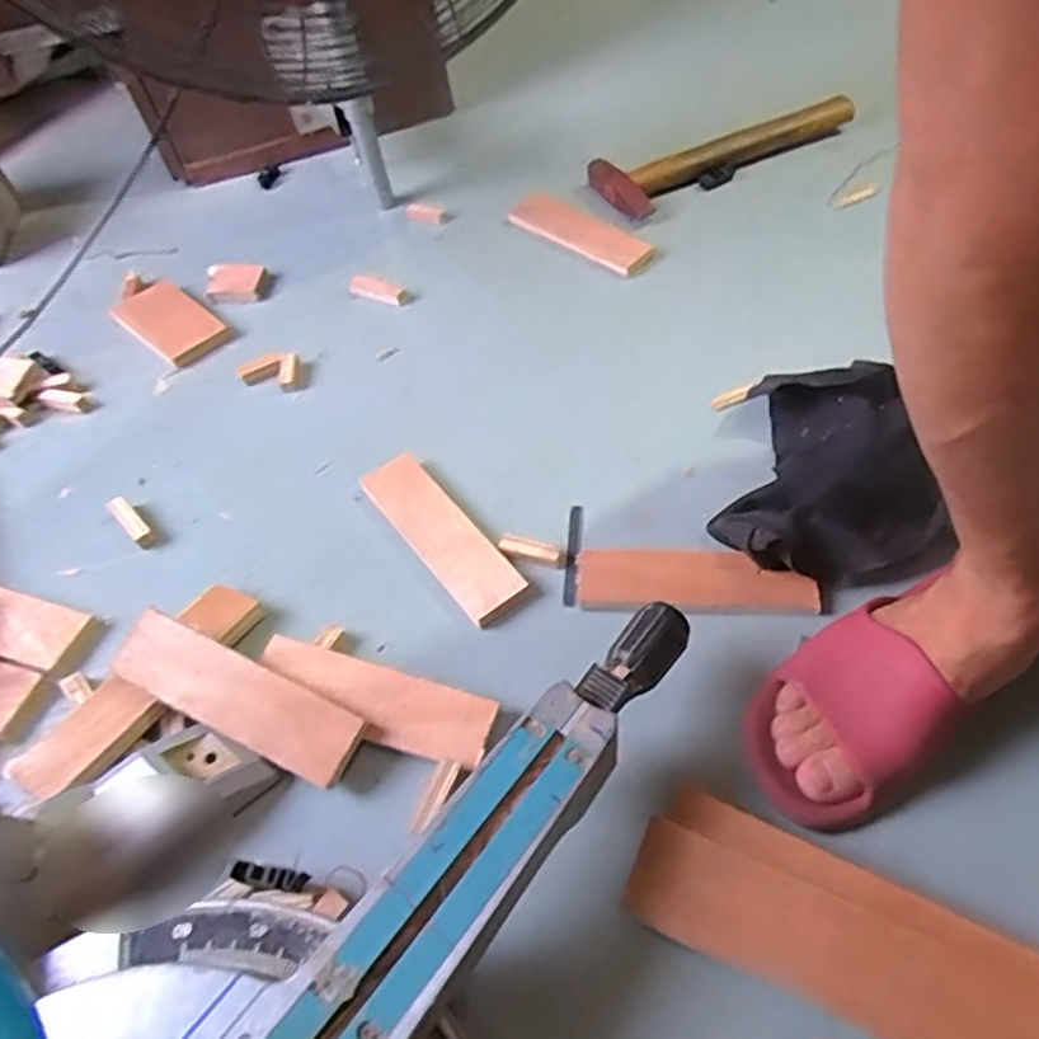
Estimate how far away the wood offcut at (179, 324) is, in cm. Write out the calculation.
Endpoints: (110, 310), (232, 334)
True span: about 13.7 cm
Span in pixels = sqrt((232 - 110)^2 + (334 - 310)^2) = 124 px
Focal length: about 770 px
Distance from the camera = focal length * true span / span in pixels = 770 * 13.7 / 124 = 85.1 cm
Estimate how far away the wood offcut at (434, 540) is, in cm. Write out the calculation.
Endpoints: (383, 464), (507, 608)
True span: about 16.1 cm
Span in pixels = sqrt((507 - 383)^2 + (608 - 464)^2) = 190 px
Distance from the camera = focal length * true span / span in pixels = 770 * 16.1 / 190 = 65.2 cm
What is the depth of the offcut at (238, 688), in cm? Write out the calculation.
Endpoints: (126, 638), (350, 760)
True span: about 17.8 cm
Span in pixels = sqrt((350 - 126)^2 + (760 - 638)^2) = 255 px
Distance from the camera = focal length * true span / span in pixels = 770 * 17.8 / 255 = 53.7 cm
